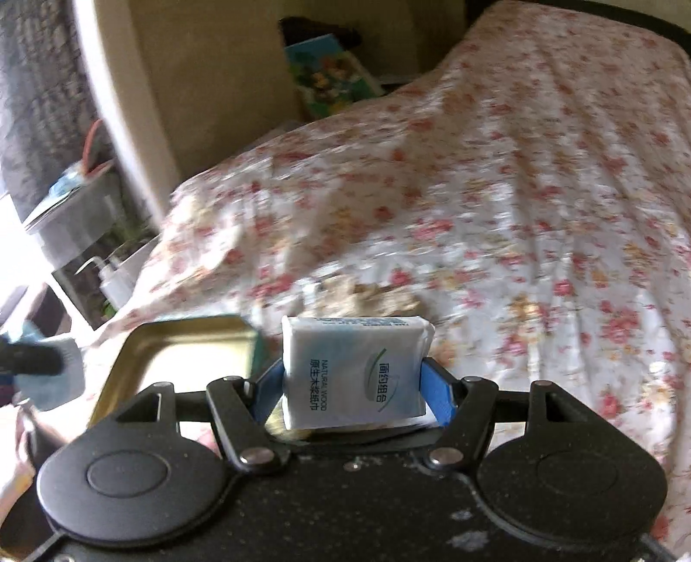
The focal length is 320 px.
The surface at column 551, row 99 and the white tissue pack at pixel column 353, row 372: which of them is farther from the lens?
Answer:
The surface at column 551, row 99 sits farther back.
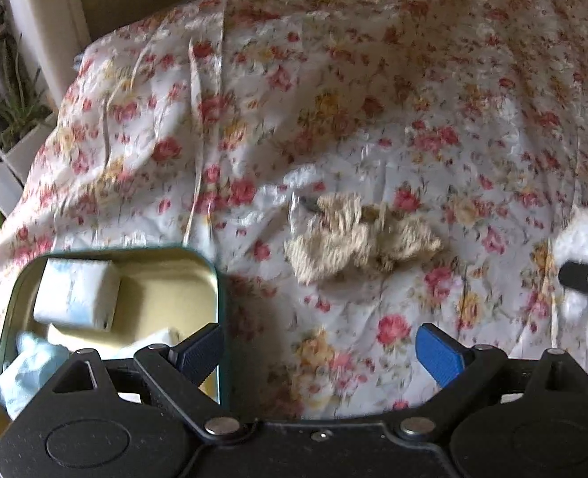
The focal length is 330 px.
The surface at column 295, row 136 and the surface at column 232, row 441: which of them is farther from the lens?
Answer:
The surface at column 295, row 136 sits farther back.
